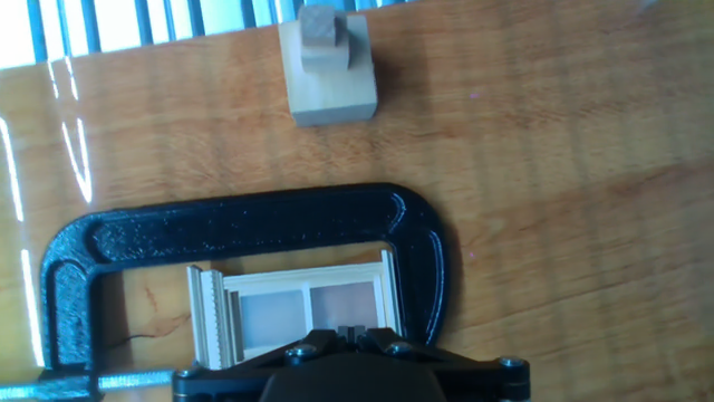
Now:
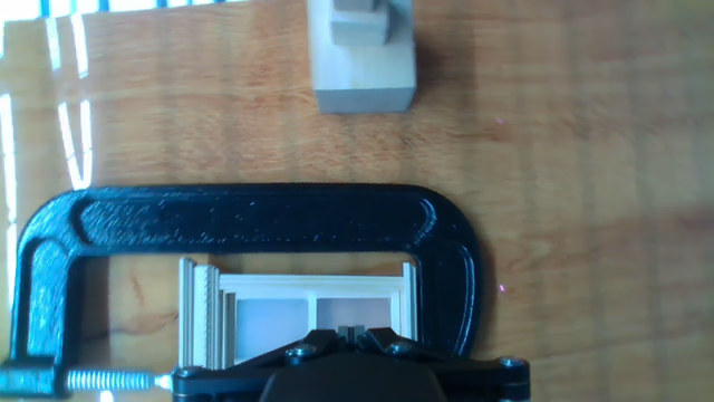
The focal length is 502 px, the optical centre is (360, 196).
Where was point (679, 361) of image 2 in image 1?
[621, 309]
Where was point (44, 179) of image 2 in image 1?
[55, 208]
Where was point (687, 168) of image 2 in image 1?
[615, 145]
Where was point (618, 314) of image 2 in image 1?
[567, 275]
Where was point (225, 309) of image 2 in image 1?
[231, 306]
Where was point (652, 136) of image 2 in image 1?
[583, 121]
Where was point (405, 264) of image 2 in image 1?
[383, 251]
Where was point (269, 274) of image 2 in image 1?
[266, 271]
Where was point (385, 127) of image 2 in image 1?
[355, 134]
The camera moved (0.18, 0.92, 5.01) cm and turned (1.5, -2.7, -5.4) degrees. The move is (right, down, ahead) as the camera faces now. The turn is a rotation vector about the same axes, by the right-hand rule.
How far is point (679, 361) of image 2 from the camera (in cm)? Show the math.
In image 1: (621, 309)
Lens distortion: small
With the camera's turn undone = (621, 309) rotated by (-1.5, 2.7, 5.4) degrees = (641, 352)
Shift in x = 641 - 679 = -38 px
Pixels from centre = 641 - 360 = 281 px
Depth = (focal length * move right - pixels from centre * move ahead) / shift = (502 * 0.18 - 281 * 5.01) / (-38) = (90.36 - 1407.81) / (-38) = -1317.45 / (-38) = 34.7 cm
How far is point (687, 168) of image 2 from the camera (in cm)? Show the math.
In image 1: (615, 145)
Lens distortion: small
With the camera's turn undone = (615, 145) rotated by (-1.5, 2.7, 5.4) degrees = (648, 183)
Shift in x = 648 - 687 = -39 px
Pixels from centre = 648 - 360 = 288 px
Depth = (focal length * move right - pixels from centre * move ahead) / shift = (502 * 0.18 - 288 * 5.01) / (-39) = (90.36 - 1442.88) / (-39) = -1352.52 / (-39) = 34.7 cm
